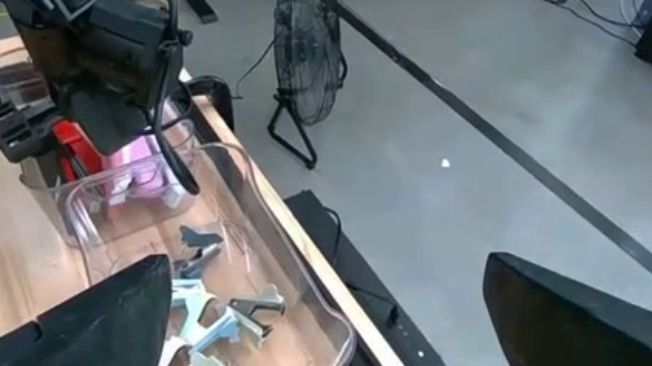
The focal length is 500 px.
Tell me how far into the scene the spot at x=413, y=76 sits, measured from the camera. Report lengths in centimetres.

232 cm

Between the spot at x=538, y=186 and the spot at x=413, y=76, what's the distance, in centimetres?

77 cm

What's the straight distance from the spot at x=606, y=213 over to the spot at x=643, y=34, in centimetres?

123 cm

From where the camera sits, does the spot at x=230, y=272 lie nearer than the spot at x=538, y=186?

yes

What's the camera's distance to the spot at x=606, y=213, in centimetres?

179 cm

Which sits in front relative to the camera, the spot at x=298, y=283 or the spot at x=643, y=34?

the spot at x=298, y=283

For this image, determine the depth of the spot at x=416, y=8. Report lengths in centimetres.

280 cm

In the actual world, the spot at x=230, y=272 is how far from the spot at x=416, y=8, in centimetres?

259 cm

